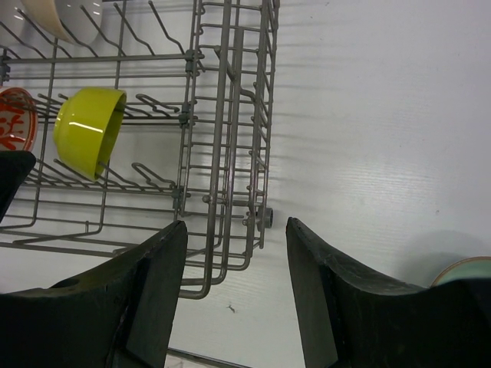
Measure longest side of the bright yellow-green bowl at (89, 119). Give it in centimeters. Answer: About 9.5 cm
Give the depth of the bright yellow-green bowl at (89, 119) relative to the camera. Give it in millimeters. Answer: About 311 mm
